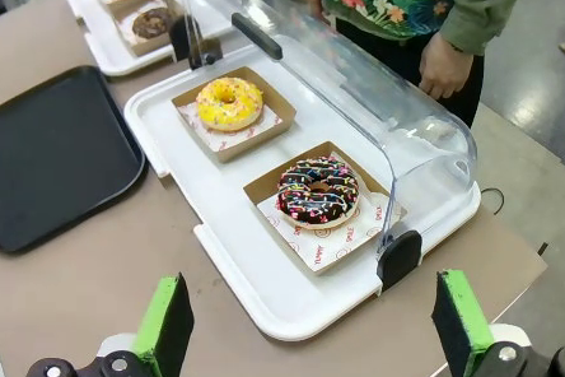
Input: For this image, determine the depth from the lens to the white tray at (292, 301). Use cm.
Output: Roughly 45.2 centimeters.
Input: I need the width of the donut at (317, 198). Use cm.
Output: Roughly 9.0 centimeters.
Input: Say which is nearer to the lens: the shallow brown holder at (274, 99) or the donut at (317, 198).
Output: The donut.
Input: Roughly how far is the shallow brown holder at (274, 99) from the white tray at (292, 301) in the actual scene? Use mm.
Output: Roughly 294 millimeters.
